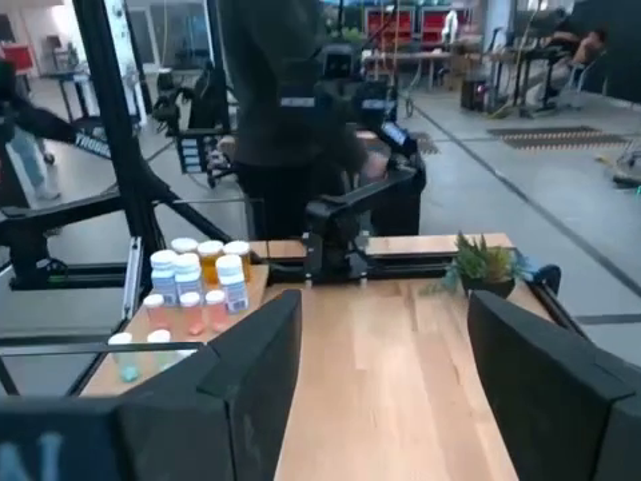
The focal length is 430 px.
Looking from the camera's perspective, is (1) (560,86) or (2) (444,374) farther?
(1) (560,86)

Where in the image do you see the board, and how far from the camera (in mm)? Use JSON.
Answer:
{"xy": [386, 349], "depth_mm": 647}

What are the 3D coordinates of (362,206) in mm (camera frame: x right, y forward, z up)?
(81, 816, 65)

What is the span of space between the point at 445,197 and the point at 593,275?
1207 millimetres

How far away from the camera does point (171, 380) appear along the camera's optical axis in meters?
0.064

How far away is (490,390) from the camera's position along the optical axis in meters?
0.090

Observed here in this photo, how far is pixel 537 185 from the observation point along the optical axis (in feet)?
10.525

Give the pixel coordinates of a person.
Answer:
(273, 92)

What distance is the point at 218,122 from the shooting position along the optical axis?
2.206 m

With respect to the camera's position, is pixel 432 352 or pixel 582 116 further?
pixel 582 116

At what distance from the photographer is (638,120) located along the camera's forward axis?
4153 millimetres

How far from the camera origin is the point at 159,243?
84.7 cm

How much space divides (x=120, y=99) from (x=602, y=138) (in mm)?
4568

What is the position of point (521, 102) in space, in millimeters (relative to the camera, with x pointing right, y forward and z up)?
(2167, 4481, 1490)

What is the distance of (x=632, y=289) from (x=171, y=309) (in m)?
2.208

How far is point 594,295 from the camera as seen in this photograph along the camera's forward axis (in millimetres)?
1992

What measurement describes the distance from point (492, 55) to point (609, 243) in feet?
8.982

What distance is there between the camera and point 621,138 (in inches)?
154.51
